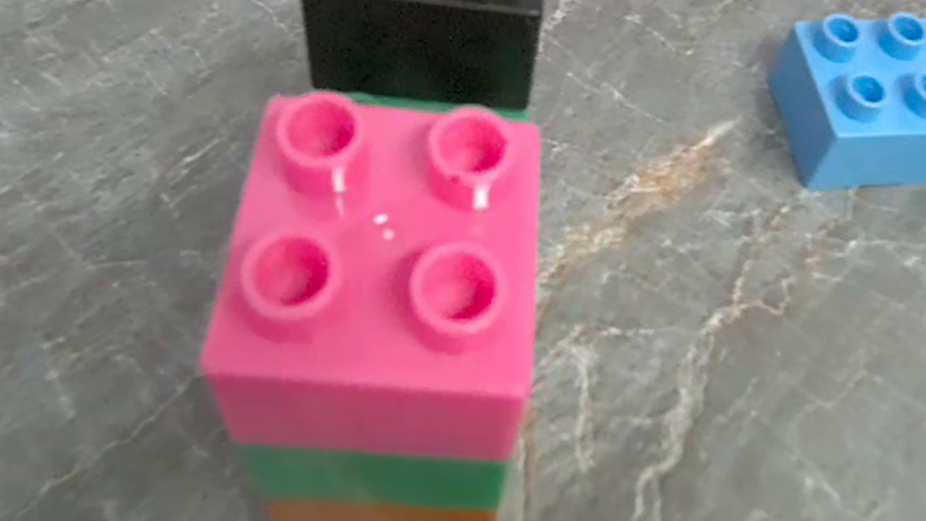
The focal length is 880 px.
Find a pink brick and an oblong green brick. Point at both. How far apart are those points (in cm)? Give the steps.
Pink brick: pixel (378, 321), depth ≈ 8.8 cm
Oblong green brick: pixel (291, 473), depth ≈ 10.5 cm
Difference in the image plane ≈ 2.4 cm
Depth difference = 10.5 - 8.8 = 1.7 cm
Straight-line distance = sqrt(difference in the image plane^2 + depth difference^2) = sqrt(2.4^2 + 1.7^2) = 2.9 cm
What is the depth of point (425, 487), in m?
0.108
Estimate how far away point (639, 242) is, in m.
0.188
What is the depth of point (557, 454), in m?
0.161
